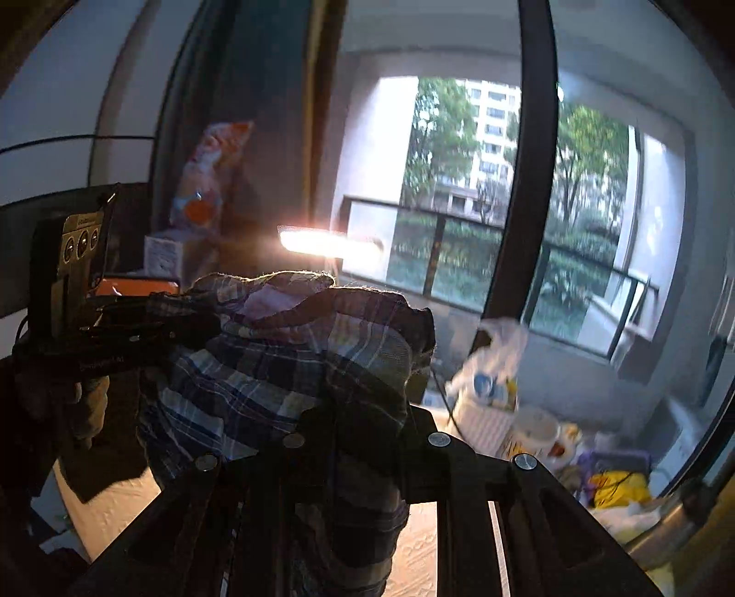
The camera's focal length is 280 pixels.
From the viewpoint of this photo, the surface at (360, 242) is 40.2 centimeters away.
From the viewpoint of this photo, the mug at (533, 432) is 37.6 centimeters away.
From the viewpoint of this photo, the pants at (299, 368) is 12.8 centimeters away.
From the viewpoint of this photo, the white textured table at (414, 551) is 25.3 centimeters away.
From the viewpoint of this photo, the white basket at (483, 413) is 38.3 centimeters away.
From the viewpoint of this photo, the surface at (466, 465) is 7.0 centimeters away.
